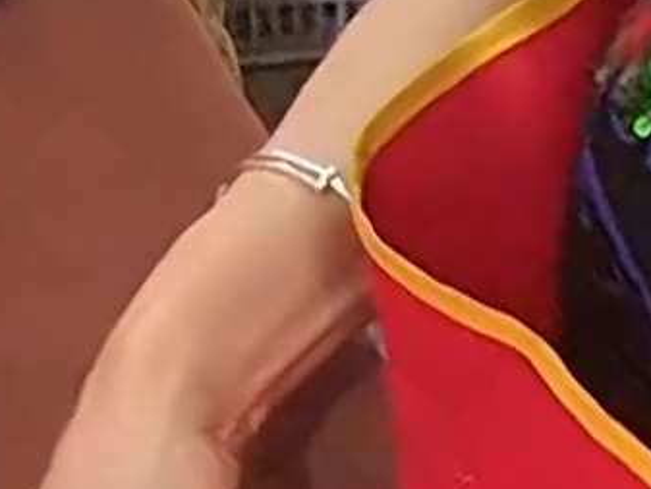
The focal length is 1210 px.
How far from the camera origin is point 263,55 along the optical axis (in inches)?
44.80

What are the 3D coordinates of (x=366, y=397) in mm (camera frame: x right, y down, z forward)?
(12, 47, 376)

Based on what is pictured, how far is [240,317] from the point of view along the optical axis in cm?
29.4

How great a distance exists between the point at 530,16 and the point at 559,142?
0.090 feet

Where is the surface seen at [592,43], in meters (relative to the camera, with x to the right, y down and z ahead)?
(0.051, -0.039, 0.254)

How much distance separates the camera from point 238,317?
0.294 meters

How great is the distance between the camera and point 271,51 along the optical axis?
3.739 feet

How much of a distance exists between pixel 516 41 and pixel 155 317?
10.0cm

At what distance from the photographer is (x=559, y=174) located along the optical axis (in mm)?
266

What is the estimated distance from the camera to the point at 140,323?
28.5 centimetres

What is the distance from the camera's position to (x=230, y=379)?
0.293 meters

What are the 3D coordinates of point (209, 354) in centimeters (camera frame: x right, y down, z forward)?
(-2.7, 2.6, 28.6)

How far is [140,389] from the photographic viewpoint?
27.6cm

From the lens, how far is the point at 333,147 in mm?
333
